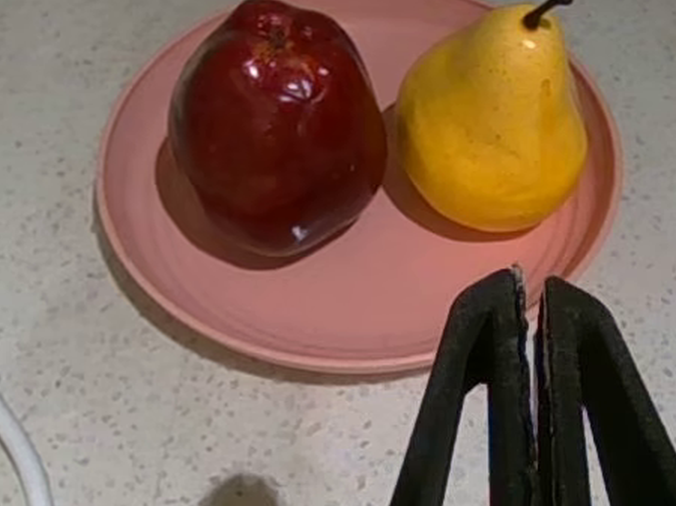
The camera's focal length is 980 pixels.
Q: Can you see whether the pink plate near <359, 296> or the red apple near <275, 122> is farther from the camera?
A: pink plate
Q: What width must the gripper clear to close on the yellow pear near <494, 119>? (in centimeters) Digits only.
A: 6.3
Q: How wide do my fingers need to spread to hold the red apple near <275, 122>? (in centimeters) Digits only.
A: 6.6
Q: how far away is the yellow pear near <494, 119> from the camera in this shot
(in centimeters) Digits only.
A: 31.6
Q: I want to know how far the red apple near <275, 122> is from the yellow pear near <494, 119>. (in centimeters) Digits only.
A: 7.3
